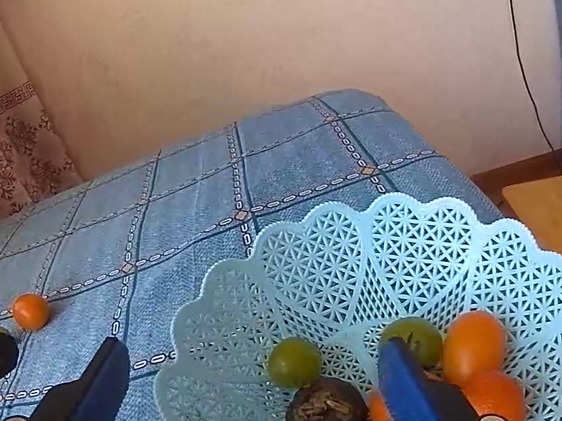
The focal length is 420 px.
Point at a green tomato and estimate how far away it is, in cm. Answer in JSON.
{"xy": [294, 362], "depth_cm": 21.4}
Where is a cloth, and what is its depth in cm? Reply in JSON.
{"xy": [121, 250], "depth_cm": 42.7}
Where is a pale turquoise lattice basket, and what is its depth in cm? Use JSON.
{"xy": [331, 277], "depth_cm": 26.2}
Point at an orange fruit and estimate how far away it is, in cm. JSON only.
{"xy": [474, 347], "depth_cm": 17.7}
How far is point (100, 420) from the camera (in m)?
0.090
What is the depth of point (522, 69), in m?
1.096
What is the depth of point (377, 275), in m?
0.257
